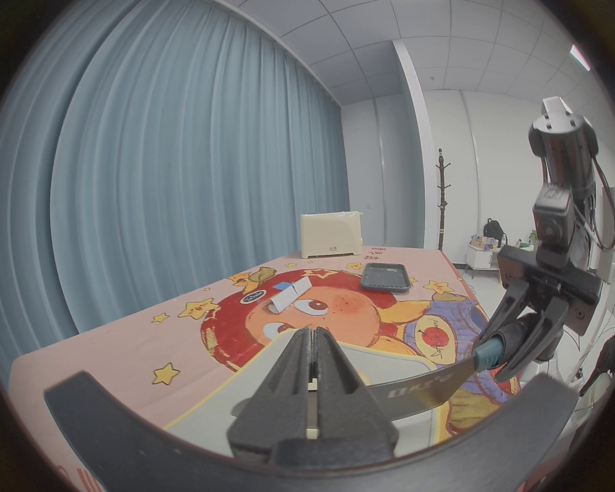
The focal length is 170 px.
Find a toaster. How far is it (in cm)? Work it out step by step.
Location: (334, 233)
Edge pixels: (300, 236), (360, 232)
Apparent size = sqrt((360 - 300)**2 + (236 - 232)**2) = 60 px
True size ~ 21.4 cm
Depth = focal length * true size / apparent size = 170 * 21.4 / 60 = 60.6 cm
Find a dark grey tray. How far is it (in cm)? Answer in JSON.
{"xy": [389, 277], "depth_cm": 35.1}
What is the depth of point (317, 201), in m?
1.871
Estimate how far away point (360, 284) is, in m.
0.328
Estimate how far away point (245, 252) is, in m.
1.039
